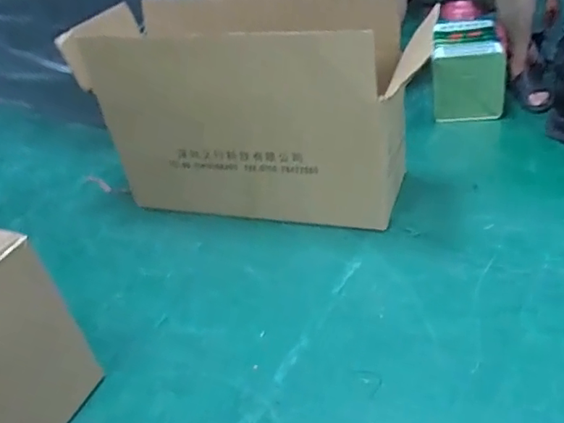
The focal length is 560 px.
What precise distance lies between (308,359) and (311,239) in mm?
403

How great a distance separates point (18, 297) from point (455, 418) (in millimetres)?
814

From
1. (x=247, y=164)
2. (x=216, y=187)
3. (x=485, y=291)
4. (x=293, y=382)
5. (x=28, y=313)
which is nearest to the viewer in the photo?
(x=28, y=313)

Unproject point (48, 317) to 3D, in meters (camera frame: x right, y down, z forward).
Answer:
(-0.421, 0.192, 1.040)

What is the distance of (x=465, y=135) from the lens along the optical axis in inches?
70.97

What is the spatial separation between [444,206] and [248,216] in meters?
0.55

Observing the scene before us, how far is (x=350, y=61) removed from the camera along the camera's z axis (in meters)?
1.46

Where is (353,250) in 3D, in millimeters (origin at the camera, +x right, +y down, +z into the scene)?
(185, 100, 1421)

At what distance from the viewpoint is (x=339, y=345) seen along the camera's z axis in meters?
1.19

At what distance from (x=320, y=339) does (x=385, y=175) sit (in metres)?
0.49

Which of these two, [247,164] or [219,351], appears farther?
[247,164]

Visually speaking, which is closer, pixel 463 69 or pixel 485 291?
pixel 485 291

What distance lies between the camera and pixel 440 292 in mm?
1276

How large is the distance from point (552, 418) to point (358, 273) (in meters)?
0.53

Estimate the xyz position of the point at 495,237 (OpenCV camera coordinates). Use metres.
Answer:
(0.546, 0.066, 1.388)

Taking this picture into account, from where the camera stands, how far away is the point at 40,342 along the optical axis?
1.03 m

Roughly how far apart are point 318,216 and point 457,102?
64.0 centimetres

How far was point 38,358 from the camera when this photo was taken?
3.387 feet

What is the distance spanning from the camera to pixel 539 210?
1.43m

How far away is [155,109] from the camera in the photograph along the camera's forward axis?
1.59 metres

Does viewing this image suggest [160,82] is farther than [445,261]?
Yes

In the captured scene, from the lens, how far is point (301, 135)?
156.8 centimetres

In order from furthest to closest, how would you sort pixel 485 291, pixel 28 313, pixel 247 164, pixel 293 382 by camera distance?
pixel 247 164 → pixel 485 291 → pixel 293 382 → pixel 28 313
